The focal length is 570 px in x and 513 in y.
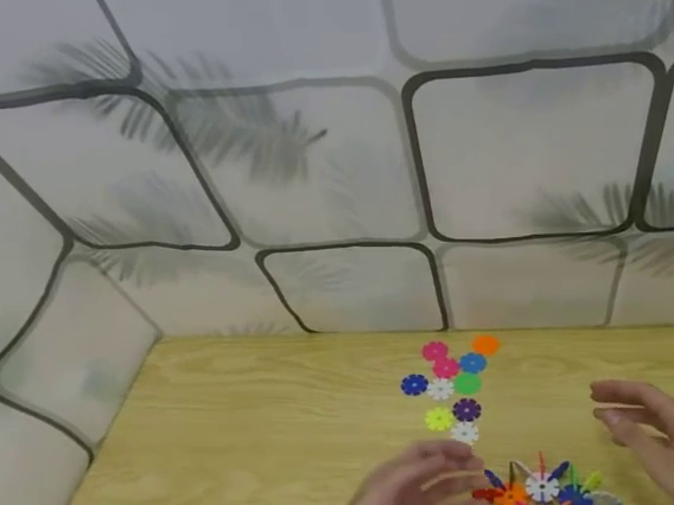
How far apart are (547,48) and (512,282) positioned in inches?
11.06

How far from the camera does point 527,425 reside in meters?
0.568

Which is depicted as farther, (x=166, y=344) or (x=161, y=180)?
(x=166, y=344)

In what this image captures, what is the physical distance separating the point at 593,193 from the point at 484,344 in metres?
0.266

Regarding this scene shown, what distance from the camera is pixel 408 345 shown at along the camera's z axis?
0.705 meters

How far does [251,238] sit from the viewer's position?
609 mm

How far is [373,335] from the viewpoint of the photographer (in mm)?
733

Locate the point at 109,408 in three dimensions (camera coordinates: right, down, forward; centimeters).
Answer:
(-26.6, 20.6, 71.1)

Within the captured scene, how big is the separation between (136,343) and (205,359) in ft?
0.291

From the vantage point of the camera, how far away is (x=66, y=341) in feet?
2.155

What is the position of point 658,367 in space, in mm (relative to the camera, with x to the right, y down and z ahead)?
(355, 141, 576)

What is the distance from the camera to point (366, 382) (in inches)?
26.64

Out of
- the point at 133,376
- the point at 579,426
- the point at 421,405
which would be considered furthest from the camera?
the point at 133,376

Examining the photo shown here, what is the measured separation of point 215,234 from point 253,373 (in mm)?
217

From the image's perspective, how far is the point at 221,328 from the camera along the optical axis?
0.779 metres

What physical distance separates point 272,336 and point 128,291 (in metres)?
0.179

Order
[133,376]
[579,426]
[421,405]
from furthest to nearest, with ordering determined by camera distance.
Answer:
1. [133,376]
2. [421,405]
3. [579,426]

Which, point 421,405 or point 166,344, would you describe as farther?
point 166,344

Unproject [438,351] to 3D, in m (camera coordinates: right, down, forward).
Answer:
(0.123, 0.136, 0.683)

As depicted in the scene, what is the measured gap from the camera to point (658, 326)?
618 millimetres

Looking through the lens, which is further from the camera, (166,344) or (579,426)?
(166,344)

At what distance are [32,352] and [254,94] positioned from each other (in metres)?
0.373

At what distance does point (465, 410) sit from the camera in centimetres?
60.8
